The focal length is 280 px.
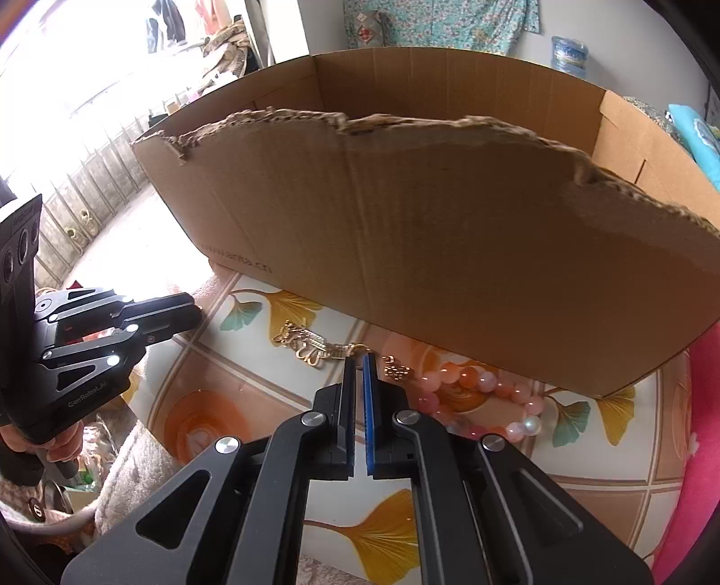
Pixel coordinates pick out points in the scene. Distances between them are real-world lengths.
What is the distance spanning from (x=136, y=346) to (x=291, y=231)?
0.353ft

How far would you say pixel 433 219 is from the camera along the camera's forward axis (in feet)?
0.247

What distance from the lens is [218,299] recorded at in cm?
17.9

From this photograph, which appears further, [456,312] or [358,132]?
[456,312]

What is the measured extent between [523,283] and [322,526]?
0.419ft

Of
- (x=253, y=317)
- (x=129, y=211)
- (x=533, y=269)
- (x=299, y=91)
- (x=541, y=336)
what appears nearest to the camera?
(x=533, y=269)

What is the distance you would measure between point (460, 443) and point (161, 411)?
0.171 metres

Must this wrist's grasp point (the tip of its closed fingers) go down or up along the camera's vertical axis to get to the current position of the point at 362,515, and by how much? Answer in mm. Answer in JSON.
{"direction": "down", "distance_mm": 59}

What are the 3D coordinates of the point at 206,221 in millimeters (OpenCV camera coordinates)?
(-89, -46, 144)

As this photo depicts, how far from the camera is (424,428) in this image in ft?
0.243

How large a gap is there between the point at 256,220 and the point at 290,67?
20.9 centimetres

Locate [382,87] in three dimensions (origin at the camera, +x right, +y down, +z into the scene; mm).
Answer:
(27, -218, 226)

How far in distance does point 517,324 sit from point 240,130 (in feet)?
0.397

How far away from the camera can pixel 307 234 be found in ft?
0.359

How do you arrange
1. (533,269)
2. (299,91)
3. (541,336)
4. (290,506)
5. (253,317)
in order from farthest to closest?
(299,91), (253,317), (541,336), (533,269), (290,506)

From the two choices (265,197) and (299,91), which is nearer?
(265,197)

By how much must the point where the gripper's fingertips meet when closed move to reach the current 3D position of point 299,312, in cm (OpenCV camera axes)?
(-3.4, -2.8, 3.3)

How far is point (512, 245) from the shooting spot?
68mm

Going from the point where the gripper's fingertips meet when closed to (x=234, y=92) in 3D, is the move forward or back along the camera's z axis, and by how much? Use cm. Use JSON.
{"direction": "forward", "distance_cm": 3.4}

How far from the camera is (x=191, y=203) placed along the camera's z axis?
5.27 inches

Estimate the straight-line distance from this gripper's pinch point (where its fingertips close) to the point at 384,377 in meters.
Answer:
0.014

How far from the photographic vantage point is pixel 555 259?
6.3 centimetres

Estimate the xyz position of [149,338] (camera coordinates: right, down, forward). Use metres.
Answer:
(-0.121, 0.024, 0.128)

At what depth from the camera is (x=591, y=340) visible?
77mm

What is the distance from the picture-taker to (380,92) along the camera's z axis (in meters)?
0.231

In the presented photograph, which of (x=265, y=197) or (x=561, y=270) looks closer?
(x=561, y=270)

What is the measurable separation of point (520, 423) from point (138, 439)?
250mm
